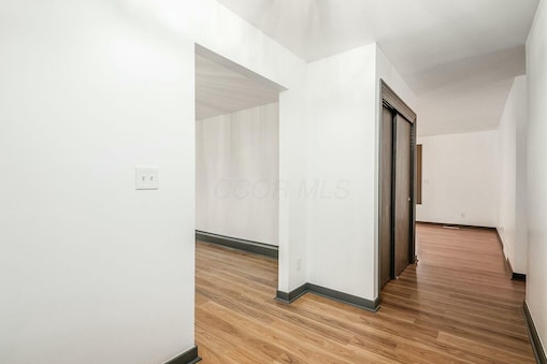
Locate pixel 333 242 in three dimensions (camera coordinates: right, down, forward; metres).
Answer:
(0.61, 0.61, 2.59)

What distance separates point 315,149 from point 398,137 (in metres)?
1.15

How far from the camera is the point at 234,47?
198cm

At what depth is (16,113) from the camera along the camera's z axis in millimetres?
1082

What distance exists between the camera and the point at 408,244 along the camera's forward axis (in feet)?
12.1

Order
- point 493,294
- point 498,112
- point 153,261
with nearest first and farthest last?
point 153,261
point 493,294
point 498,112

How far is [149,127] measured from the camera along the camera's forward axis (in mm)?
1479

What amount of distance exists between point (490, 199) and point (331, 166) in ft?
19.6

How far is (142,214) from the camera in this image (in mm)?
1447

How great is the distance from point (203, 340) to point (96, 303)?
933 millimetres

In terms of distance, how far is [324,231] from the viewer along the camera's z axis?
266 cm

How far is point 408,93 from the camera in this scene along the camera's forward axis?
345cm

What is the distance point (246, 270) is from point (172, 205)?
7.31ft

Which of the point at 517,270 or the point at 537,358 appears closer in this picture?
the point at 537,358

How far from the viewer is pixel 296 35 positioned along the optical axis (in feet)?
7.56

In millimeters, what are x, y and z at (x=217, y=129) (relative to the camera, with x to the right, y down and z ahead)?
(-1056, -1000, 5058)

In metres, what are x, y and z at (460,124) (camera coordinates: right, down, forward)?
(4.09, -1.26, 5.60)

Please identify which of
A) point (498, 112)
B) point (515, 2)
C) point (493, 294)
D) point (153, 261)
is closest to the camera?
point (153, 261)

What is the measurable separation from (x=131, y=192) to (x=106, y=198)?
12 centimetres

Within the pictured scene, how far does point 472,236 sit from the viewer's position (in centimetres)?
539

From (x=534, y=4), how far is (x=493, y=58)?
3.16 ft

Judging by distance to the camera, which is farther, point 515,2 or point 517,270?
point 517,270

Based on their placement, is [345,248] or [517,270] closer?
[345,248]
